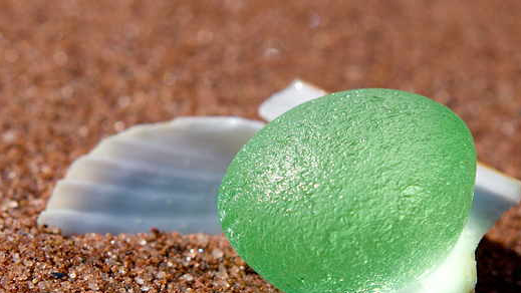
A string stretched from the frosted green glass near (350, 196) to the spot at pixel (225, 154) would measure 0.8 inches.
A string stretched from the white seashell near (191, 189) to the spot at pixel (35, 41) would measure 1.3 inches.
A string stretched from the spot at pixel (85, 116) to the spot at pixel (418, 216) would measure 1.6 inches.
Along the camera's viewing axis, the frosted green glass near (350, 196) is 1.9 inches out.
